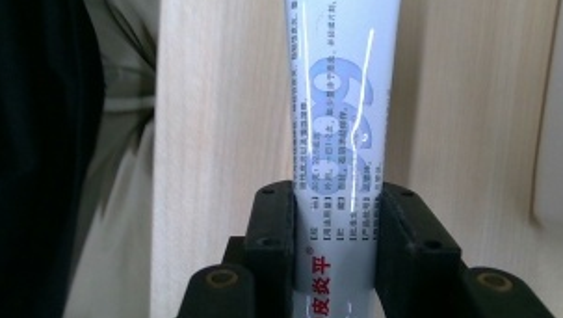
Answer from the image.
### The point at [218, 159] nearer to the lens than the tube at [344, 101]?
no

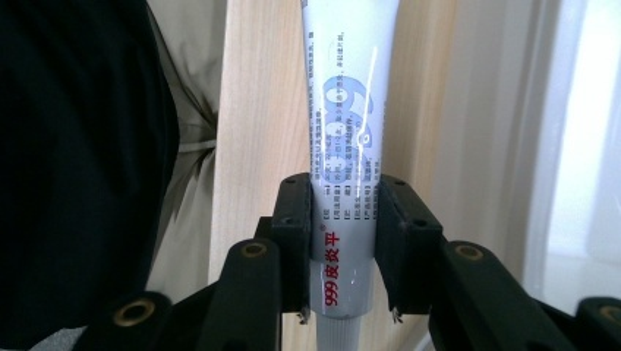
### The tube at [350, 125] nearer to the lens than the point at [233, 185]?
yes

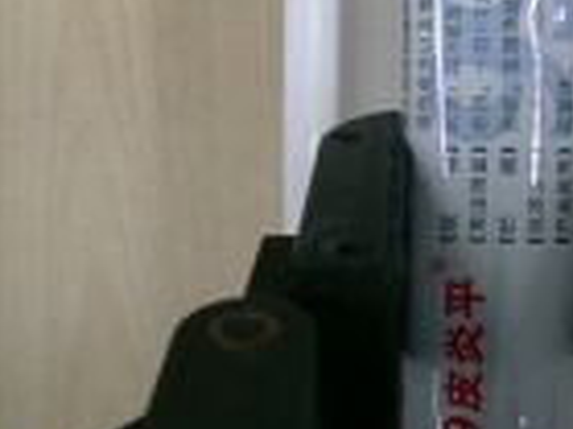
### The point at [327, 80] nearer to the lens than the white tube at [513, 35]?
no

